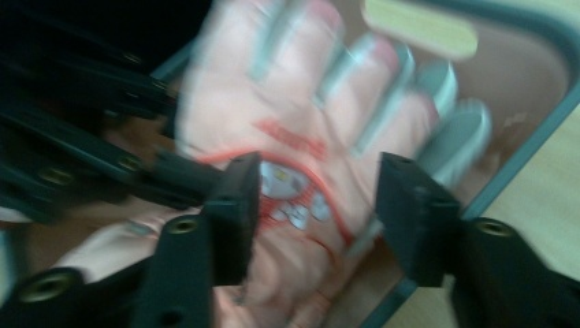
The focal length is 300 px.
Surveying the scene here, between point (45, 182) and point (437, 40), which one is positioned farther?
point (437, 40)

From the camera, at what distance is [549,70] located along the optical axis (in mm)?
134

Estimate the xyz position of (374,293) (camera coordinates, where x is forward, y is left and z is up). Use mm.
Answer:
(174, -50, -76)

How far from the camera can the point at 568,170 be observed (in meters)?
0.178

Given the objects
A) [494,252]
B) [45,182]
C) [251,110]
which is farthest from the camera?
[251,110]

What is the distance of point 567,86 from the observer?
0.121m

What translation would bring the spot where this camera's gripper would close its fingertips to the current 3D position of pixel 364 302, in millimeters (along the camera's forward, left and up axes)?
(61, -35, -75)

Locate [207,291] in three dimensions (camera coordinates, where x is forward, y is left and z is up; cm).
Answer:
(4.9, 1.4, -2.1)

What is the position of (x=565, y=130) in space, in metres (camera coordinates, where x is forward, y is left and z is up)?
(0.189, -0.177, 0.021)

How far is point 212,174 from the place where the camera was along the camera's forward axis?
0.330ft

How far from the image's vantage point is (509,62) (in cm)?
15.2

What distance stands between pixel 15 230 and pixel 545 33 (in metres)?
0.289

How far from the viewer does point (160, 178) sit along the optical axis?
0.311 feet

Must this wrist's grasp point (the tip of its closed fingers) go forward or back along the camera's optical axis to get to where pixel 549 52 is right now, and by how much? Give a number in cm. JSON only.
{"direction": "forward", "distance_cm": 1.9}

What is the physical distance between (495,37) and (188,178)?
0.536 ft

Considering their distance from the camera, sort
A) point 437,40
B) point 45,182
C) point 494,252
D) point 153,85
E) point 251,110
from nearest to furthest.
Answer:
point 494,252 → point 45,182 → point 251,110 → point 153,85 → point 437,40

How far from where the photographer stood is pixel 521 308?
0.153ft

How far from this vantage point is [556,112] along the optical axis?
108mm

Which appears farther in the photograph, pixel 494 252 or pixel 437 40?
pixel 437 40

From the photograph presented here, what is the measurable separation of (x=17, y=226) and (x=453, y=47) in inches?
10.85

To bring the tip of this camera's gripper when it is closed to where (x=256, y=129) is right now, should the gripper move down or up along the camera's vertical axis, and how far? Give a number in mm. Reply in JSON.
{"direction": "up", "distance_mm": 21}

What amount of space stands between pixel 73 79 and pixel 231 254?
0.121 meters

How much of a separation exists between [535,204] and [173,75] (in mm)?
241

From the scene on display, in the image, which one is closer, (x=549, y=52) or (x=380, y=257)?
(x=549, y=52)

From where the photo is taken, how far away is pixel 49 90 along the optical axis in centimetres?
13.2

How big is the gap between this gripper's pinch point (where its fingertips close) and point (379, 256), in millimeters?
99

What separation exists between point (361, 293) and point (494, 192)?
0.104 meters
